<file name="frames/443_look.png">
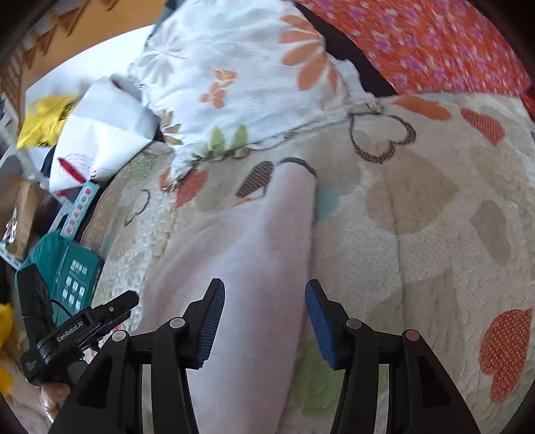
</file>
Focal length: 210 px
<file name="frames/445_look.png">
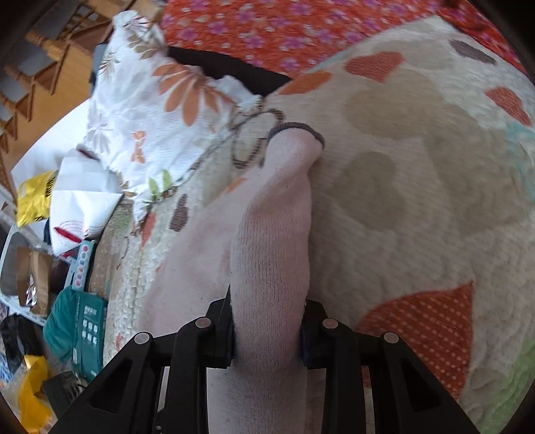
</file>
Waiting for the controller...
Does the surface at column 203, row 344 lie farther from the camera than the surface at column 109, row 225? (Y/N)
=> N
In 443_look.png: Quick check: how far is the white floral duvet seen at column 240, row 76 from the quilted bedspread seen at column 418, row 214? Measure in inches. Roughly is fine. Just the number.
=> 12
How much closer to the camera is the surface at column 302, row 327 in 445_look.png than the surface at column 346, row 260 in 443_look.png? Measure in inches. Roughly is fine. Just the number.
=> 4
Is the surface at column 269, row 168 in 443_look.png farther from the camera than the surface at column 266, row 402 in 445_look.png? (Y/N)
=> Y
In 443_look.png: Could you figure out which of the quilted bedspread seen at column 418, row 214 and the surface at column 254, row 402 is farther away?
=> quilted bedspread seen at column 418, row 214
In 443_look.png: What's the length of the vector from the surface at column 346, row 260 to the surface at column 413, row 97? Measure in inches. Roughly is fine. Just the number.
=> 13
